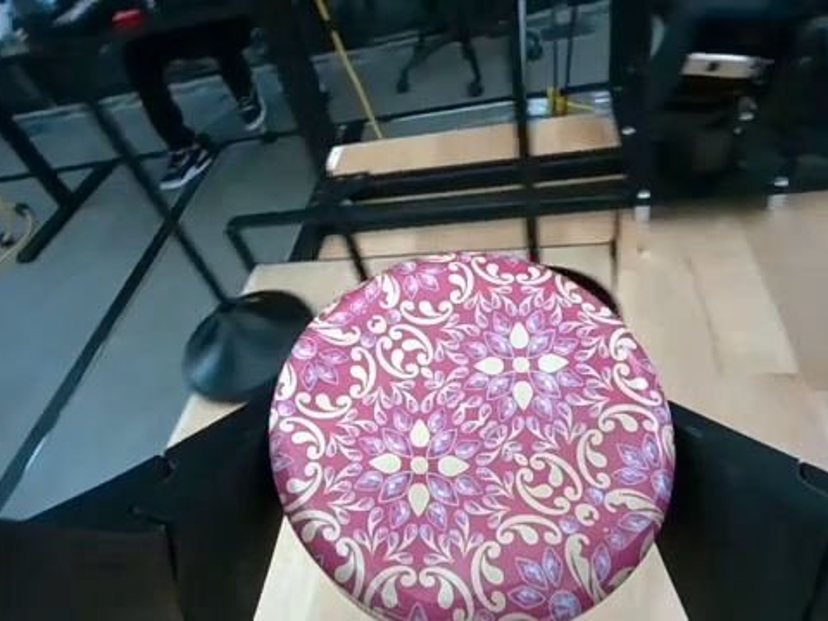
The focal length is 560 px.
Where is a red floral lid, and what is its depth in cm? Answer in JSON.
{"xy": [473, 430], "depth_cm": 8.5}
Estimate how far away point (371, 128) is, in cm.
244.5
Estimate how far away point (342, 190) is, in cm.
60.6
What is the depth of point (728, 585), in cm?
7.5
